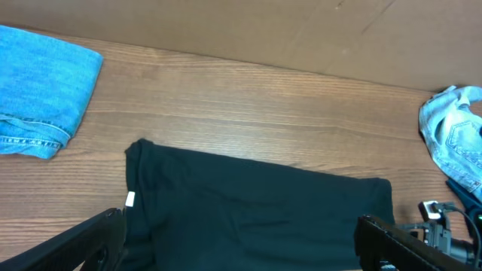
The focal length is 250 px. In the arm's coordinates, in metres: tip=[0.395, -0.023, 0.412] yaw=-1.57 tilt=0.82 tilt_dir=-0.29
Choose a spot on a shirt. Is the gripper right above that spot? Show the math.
Shirt: at (256, 203)
Spot straight below the gripper: (178, 218)
Gap right in the picture ≈ 0.158 m
Gap up in the picture ≈ 0.031 m
Picture right, in the arm's axes = (cos(yaw), sin(yaw)) = (cos(-1.57), sin(-1.57)) = (0.001, -1.000)
Picture up, in the arm's axes = (-sin(yaw), cos(yaw)) = (1.000, 0.001)
Move = gap right * picture right + gap up * picture up = 0.158 * (0.001, -1.000) + 0.031 * (1.000, 0.001) = (0.031, -0.158) m
New position = tip + move = (0.395, -0.023) + (0.031, -0.158) = (0.426, -0.181) m
Distance to move = sqrt(0.031^2 + (-0.158)^2) = 0.161 m
Lined up (within 0.02 m)? 0.161 >= 0.02, so no
